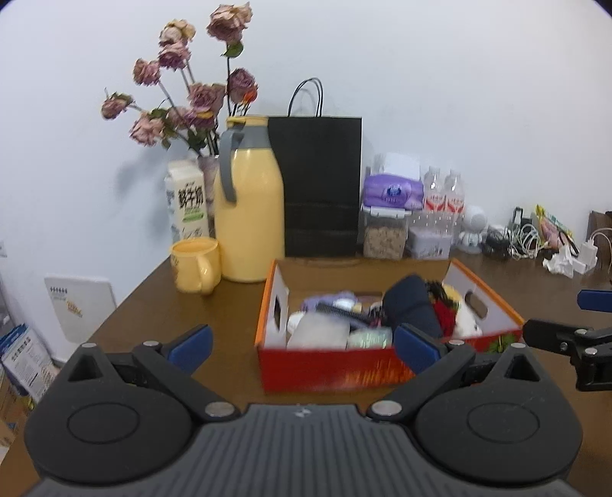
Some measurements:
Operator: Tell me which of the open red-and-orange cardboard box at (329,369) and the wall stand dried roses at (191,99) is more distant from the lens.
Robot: the wall stand dried roses
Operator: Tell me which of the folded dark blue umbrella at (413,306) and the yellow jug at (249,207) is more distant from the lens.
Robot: the yellow jug
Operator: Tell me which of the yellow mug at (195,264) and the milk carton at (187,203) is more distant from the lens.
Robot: the milk carton
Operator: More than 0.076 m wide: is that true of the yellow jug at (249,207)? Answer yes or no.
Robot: yes
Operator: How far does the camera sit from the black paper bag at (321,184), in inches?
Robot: 24.6 in
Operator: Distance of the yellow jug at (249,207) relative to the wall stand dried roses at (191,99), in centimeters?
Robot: 24.8 cm
